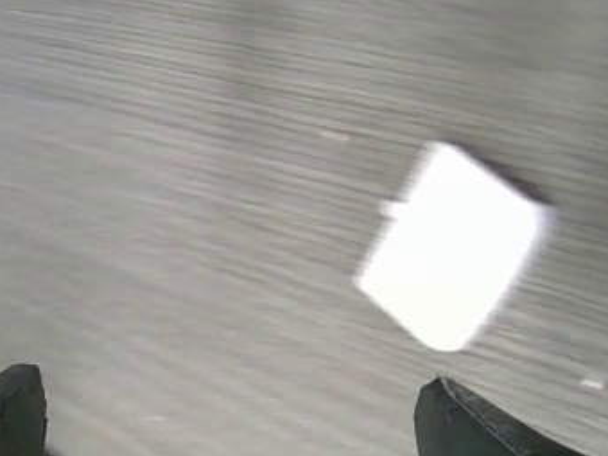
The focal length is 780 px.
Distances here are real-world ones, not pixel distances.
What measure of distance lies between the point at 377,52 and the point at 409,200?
0.040 metres

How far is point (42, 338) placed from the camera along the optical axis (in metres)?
0.327

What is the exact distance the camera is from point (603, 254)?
7.53 inches

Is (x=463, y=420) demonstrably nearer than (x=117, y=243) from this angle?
Yes

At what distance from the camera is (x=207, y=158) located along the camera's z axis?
254 mm

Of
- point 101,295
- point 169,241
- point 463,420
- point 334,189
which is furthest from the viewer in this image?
point 101,295

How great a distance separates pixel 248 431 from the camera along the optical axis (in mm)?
269

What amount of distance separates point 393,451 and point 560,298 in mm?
73

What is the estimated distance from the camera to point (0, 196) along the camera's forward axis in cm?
32.1

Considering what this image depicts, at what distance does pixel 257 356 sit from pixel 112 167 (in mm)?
87

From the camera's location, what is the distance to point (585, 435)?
0.662 ft

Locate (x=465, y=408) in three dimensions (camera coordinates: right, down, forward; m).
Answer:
(0.025, 0.028, 0.119)

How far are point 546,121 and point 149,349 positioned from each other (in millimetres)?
167

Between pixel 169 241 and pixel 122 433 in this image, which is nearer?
pixel 169 241

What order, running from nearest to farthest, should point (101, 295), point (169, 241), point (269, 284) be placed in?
point (269, 284)
point (169, 241)
point (101, 295)

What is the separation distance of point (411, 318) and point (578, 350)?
0.045 m

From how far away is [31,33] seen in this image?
0.946ft

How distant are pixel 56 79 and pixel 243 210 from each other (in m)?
0.094

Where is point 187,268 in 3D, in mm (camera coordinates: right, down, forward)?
(-41, 14, 269)

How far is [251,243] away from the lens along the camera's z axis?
0.251 m

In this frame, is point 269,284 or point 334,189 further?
point 269,284

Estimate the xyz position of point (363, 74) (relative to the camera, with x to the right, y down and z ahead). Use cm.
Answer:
(1.6, -4.1, 21.7)

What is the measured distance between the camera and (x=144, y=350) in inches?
11.47
